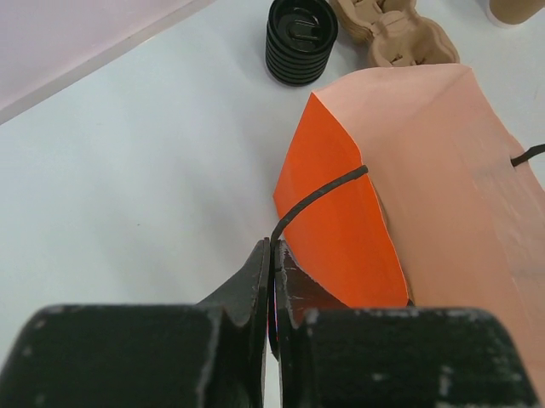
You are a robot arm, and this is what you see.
Prompt: Guess how far the surface at (208, 277) is from the lens. Report lengths in m. A rough figure will do. Reply in plain English.
Response: Roughly 0.44 m.

Prompt: Note to self: check how much farther the surface at (13, 134) is from the camera than the surface at (126, 360). Report lengths in m. A rough figure will do. Reply in plain English.
Response: The surface at (13, 134) sits 0.44 m further back.

Prompt: distance the surface at (208, 277) and the surface at (86, 252)
Report lengths in m. A rough figure will do. Reply in plain English.
Response: About 0.17 m.

Prompt: What's the distance from my viewpoint to the surface at (86, 252)? Report lengths in m. A rough figure will do. Reply in plain English.
Response: The depth is 0.45 m.

Prompt: In this image, is the surface at (183, 100) over 0.2 m away from the camera?
Response: Yes

Prompt: Checking: how far is the surface at (183, 100) from the surface at (13, 134)? Report lengths in m. A rough figure will do. Reply in plain English.
Response: Looks like 0.25 m.

Prompt: Could you estimate how far the surface at (261, 175) is from the camera? Report lengths in m. A rough figure will do. Reply in plain English.
Response: About 0.47 m from the camera.

Prompt: If you measured straight from the surface at (126, 360) to the surface at (261, 175) with a ruler, what would you get? Report lengths in m. A rough figure will do. Reply in plain English.
Response: That's roughly 0.44 m.

